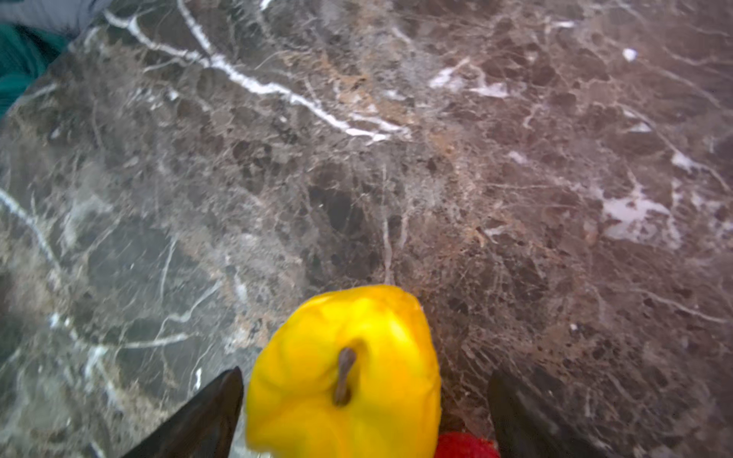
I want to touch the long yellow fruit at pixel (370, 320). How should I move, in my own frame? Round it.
The fingertips will meet the long yellow fruit after a gripper-frame move of 0.00 m right, 0.03 m up and 0.01 m back.
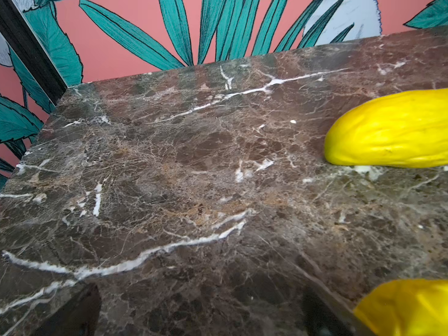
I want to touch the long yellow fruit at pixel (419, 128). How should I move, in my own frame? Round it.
The fingertips will meet the long yellow fruit at pixel (419, 128) after a gripper-frame move of 0.17 m right, 0.05 m up and 0.09 m forward.
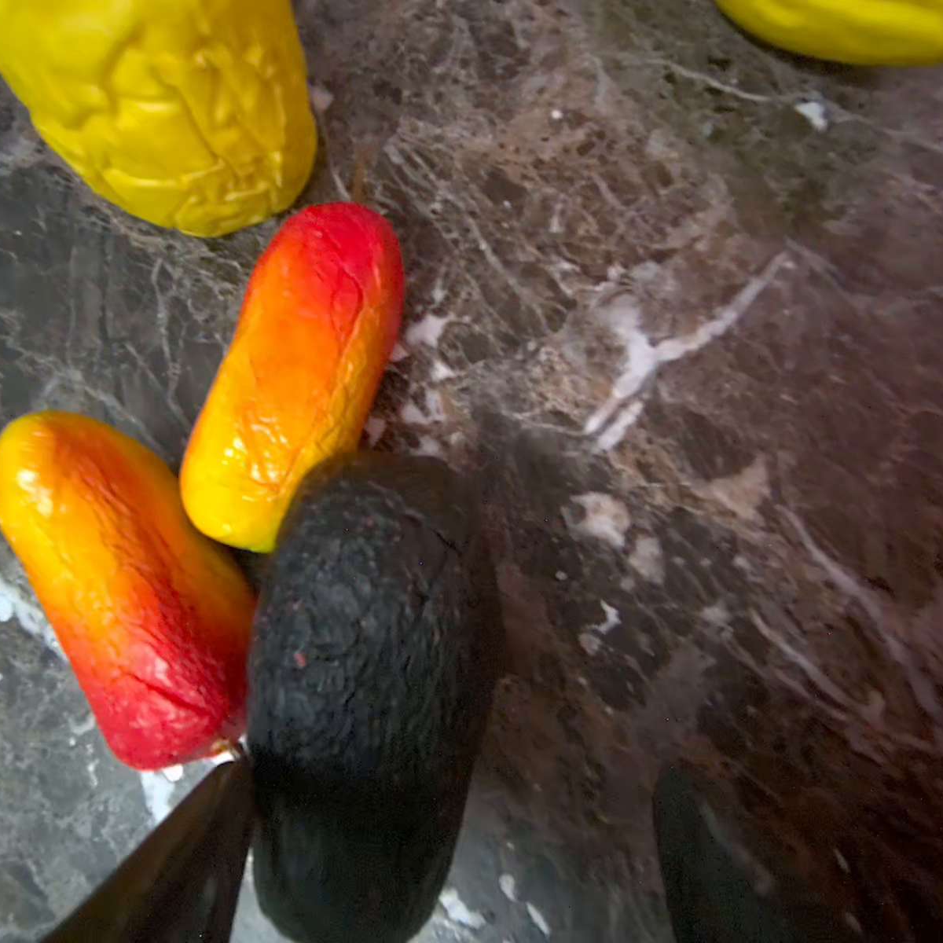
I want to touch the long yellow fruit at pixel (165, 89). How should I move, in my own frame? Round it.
The fingertips will meet the long yellow fruit at pixel (165, 89) after a gripper-frame move of 0.06 m left, 0.11 m up and 0.07 m forward.
